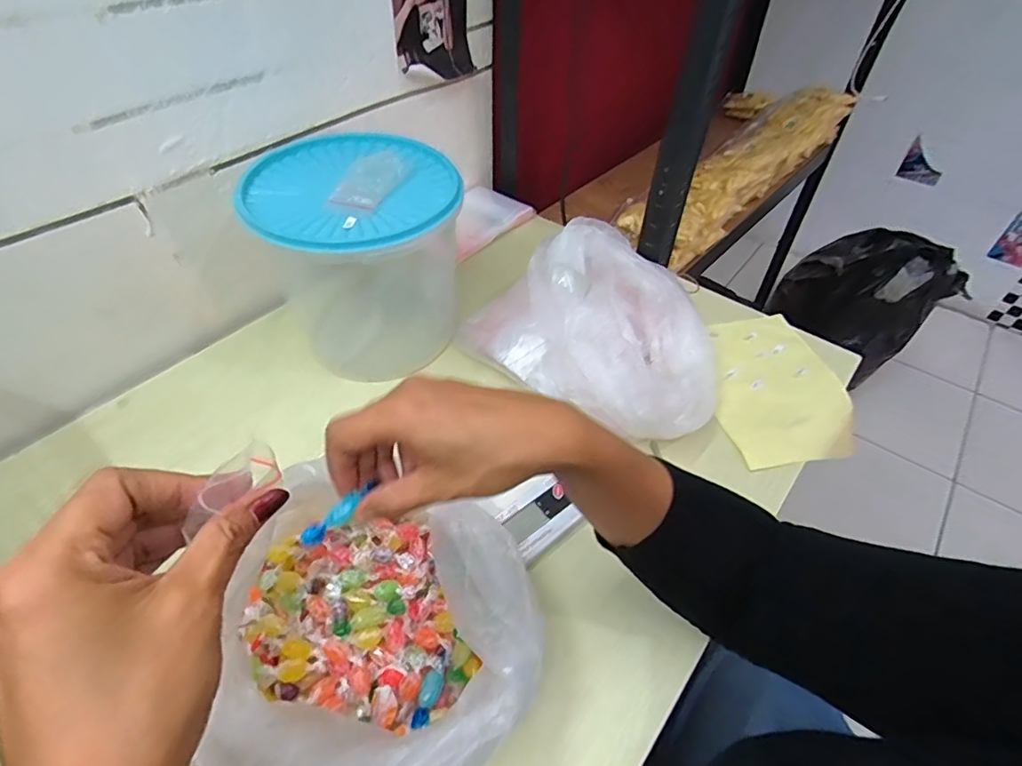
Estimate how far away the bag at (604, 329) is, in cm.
57.1
